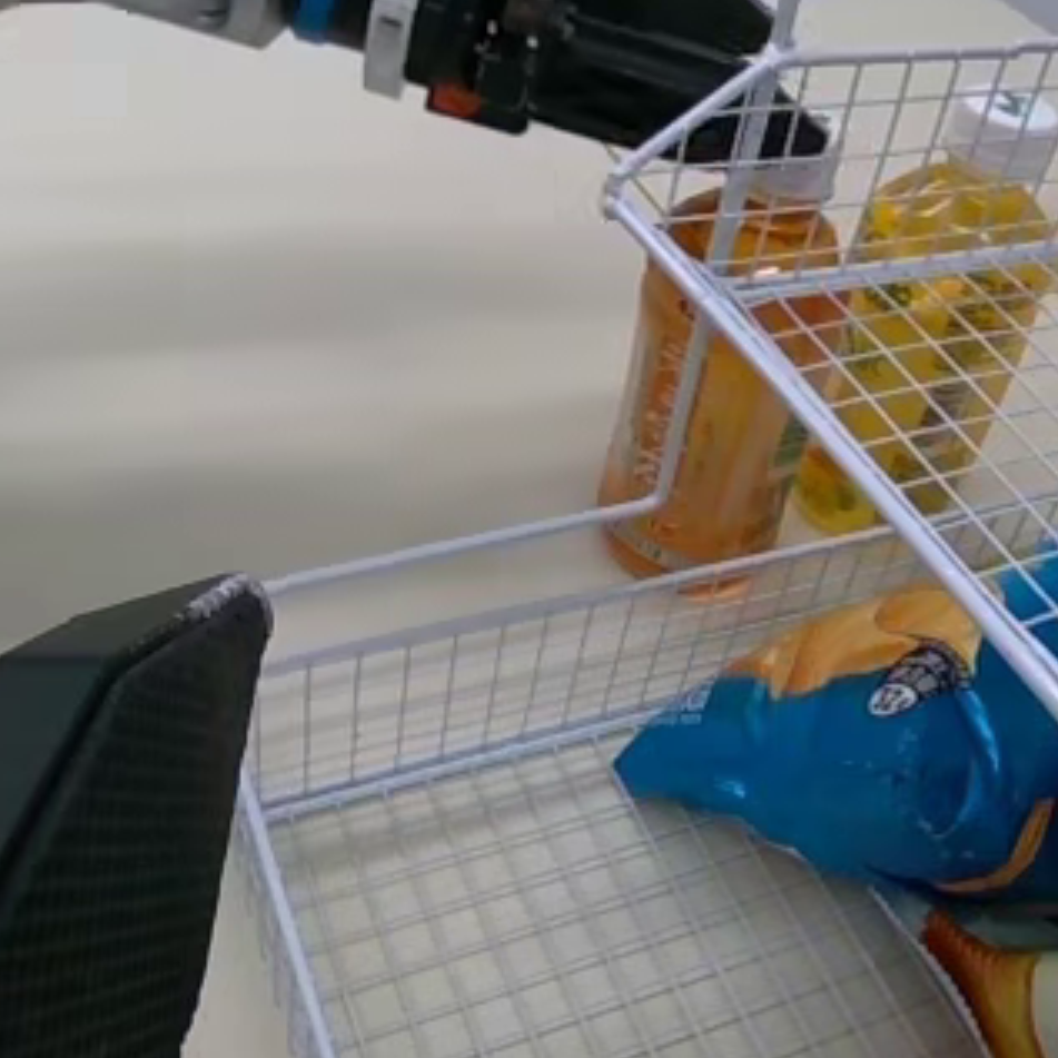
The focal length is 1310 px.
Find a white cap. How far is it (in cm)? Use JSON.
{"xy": [1002, 131], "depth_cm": 35.4}
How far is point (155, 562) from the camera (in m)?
0.38
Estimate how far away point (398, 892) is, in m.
0.32
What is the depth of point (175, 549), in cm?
38.7
